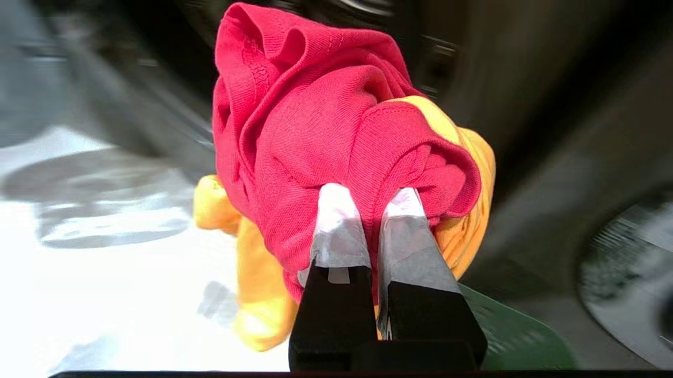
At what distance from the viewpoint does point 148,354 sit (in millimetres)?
721

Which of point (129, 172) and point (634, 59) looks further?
point (129, 172)

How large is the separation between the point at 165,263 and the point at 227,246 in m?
0.151

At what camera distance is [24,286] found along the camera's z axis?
0.782 metres

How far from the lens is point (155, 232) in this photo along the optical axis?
0.850 meters

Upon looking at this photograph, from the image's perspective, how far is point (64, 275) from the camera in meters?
0.795

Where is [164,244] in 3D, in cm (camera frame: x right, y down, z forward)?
(-43.0, 13.6, 83.7)

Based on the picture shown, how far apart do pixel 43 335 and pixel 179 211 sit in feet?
1.242

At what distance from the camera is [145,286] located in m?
0.787

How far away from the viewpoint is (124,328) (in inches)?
29.33

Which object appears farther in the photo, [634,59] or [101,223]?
[101,223]

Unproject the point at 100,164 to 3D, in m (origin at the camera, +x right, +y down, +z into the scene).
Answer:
(-0.661, -0.072, 0.938)

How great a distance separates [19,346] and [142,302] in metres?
0.253

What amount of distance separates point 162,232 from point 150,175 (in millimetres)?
181

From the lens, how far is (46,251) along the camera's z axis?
0.822m

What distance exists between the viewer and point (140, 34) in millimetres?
508

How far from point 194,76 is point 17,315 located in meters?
0.699

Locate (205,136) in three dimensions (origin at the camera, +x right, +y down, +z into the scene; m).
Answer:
(-0.232, -0.094, 0.592)

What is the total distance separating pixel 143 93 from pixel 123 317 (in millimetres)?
511

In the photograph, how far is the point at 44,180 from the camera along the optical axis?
91.0 centimetres
